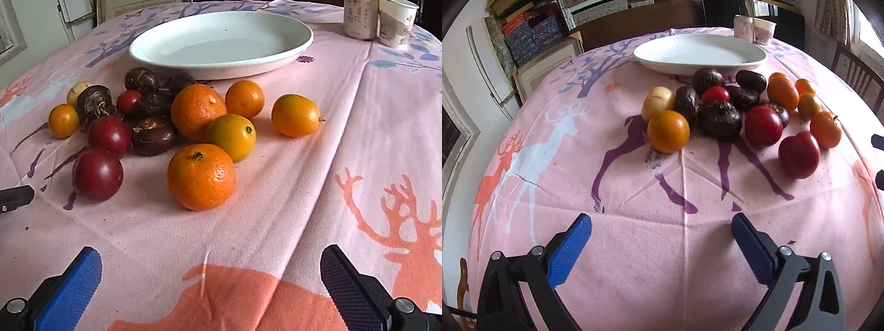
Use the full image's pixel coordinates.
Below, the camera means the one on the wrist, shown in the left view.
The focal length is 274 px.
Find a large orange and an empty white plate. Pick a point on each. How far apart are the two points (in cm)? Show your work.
Large orange: pixel (202, 176), depth ~ 16.0 cm
Empty white plate: pixel (224, 47), depth ~ 37.2 cm
Gap in the image plane ~ 18.7 cm
Depth gap = 37.2 - 16.0 = 21.2 cm
Distance = sqrt(gap in the image plane**2 + depth gap**2) = sqrt(18.7**2 + 21.2**2) = 28.3 cm
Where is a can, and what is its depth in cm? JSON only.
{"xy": [359, 12], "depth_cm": 34.8}
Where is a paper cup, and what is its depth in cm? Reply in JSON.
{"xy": [397, 20], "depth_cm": 30.7}
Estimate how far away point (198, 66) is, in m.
0.260
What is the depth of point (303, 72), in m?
0.304
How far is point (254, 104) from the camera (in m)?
0.232
